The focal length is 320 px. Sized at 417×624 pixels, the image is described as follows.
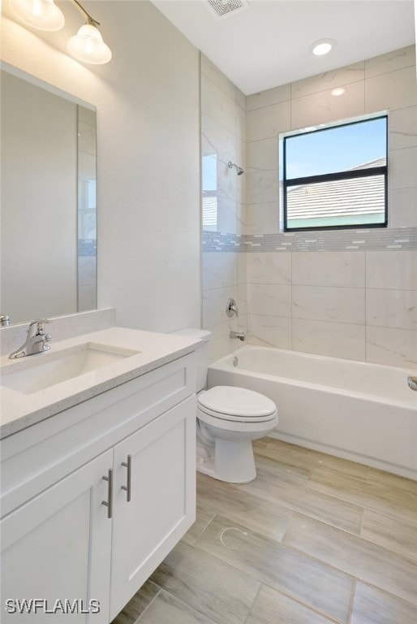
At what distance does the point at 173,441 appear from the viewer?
1178mm

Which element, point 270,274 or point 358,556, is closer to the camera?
point 358,556

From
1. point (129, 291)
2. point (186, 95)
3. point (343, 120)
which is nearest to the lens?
point (129, 291)

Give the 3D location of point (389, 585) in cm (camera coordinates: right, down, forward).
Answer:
(69, 104, 123)

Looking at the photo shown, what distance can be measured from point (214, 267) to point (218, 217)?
1.33 feet

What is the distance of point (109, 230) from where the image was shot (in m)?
1.61

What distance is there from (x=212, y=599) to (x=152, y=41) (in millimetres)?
2701

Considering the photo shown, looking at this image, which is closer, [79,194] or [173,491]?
[173,491]

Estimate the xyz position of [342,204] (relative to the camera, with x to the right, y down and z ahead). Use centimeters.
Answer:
(112, -90, 271)

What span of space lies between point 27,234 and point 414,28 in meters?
2.63

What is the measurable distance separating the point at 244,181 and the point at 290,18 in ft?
3.86

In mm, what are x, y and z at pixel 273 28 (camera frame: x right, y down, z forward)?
(419, -1814, 2076)

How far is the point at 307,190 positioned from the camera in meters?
2.85

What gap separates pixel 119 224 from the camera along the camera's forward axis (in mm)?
1672

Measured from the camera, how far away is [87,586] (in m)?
0.87

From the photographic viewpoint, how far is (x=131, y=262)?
1.76 meters

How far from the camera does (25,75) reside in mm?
1237

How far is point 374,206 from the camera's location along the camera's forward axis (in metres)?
2.58

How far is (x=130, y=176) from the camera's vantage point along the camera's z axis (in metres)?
1.73

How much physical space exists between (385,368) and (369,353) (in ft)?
0.54

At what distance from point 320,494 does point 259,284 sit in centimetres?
179

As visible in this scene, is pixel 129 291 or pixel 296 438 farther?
pixel 296 438

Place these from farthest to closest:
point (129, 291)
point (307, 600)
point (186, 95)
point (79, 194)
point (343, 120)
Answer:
point (343, 120)
point (186, 95)
point (129, 291)
point (79, 194)
point (307, 600)
